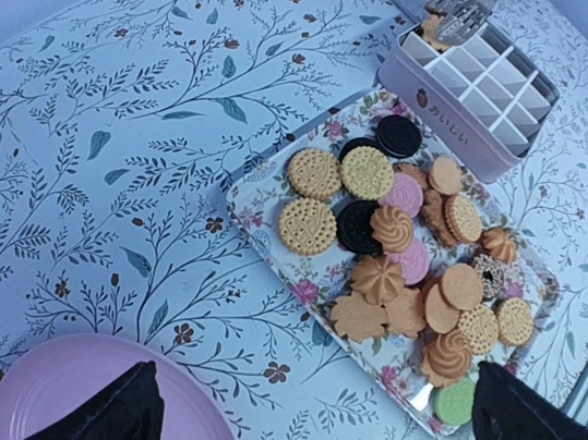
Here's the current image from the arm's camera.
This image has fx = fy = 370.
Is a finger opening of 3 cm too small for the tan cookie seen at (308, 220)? yes
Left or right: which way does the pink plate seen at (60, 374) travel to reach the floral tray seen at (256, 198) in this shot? right
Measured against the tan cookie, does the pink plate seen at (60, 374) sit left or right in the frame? left
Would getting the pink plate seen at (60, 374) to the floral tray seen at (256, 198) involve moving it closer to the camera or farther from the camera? farther
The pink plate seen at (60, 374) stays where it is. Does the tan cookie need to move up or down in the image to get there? down
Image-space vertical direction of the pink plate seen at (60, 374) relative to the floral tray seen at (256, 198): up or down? down
